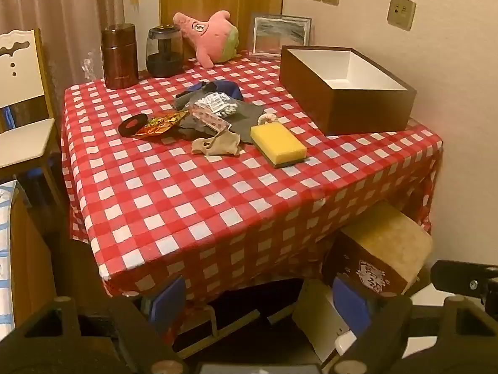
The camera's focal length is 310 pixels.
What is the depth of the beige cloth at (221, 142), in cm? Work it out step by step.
True span ≈ 9.5 cm
Edge pixels: (192, 142), (239, 143)
Apparent span = √((239 − 192)² + (143 − 142)²) = 47 px
Distance = focal length × true span / apparent span = 310 × 9.5 / 47 = 62.7 cm
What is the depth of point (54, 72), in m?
1.355
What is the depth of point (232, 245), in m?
0.482
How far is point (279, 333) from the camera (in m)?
1.054
